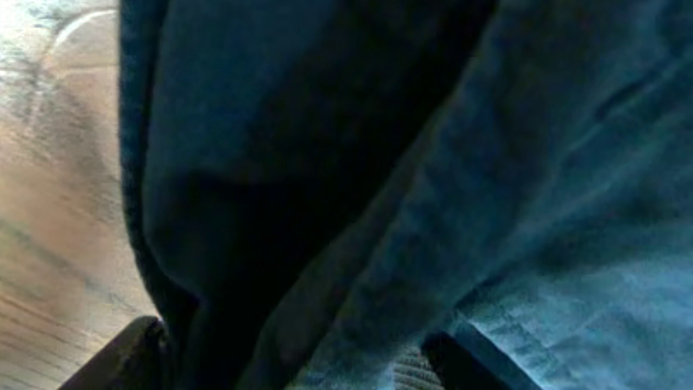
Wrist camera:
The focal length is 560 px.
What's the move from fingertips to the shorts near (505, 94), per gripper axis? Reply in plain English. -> Go 3.2 cm to the right, 4.5 cm up and 0.2 cm forward.
